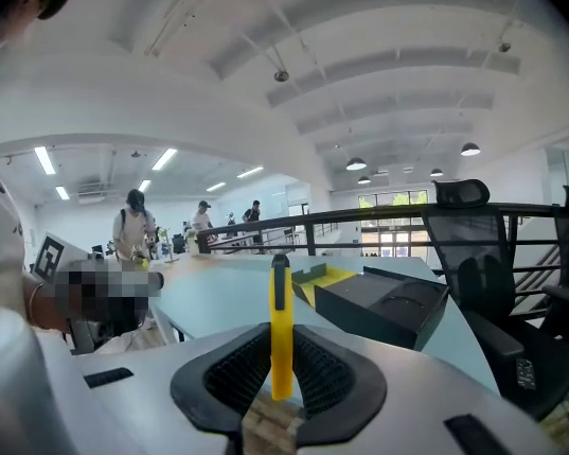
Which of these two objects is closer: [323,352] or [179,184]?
[323,352]

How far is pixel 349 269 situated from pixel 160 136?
227.5cm

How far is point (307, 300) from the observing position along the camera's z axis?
415mm

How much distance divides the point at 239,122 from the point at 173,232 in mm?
4690

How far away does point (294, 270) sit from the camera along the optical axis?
0.737 m

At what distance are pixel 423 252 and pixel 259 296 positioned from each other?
23.176 feet

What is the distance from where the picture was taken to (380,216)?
890 millimetres

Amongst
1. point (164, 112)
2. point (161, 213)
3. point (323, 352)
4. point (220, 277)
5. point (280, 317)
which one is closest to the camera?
point (323, 352)

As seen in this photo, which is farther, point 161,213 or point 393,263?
point 161,213

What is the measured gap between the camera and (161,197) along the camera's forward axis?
4.869 meters

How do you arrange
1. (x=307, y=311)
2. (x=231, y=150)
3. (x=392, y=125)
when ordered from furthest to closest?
(x=392, y=125), (x=231, y=150), (x=307, y=311)

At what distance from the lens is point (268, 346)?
0.091m

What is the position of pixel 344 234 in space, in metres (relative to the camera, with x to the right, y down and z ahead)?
(2.572, 0.290, 6.609)

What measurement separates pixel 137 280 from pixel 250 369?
0.184 metres

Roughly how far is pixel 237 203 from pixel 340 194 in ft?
14.292

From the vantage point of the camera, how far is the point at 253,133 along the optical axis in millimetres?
2922

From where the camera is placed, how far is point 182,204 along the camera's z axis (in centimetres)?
552.9

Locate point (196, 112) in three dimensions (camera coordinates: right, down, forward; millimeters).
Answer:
(-1200, -1619, 1845)

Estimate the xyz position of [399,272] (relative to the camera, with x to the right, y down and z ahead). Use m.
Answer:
(0.459, 0.167, 0.542)

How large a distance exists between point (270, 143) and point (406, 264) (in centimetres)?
353.4

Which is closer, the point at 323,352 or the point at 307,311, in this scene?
the point at 323,352

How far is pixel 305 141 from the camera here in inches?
190.11

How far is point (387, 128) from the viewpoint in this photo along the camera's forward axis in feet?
12.804
